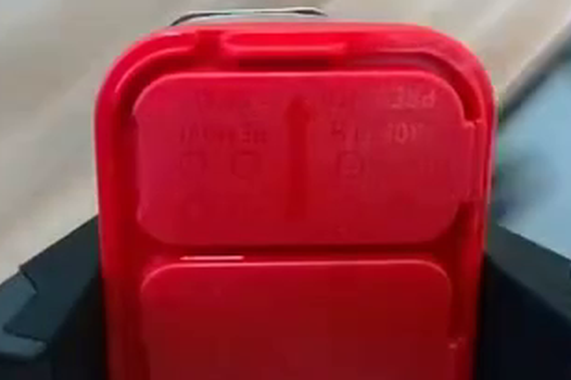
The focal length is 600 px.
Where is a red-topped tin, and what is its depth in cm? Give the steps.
Pixel: (293, 228)
Opposite edges: (99, 228), (486, 228)
Span in pixels = 486 − 99 = 387 px
True span ≈ 4.8 cm
Depth = focal length × true span / span in pixels = 600 × 4.8 / 387 = 7.4 cm
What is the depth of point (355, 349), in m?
0.074
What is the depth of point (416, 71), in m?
0.070
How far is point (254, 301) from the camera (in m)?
0.072
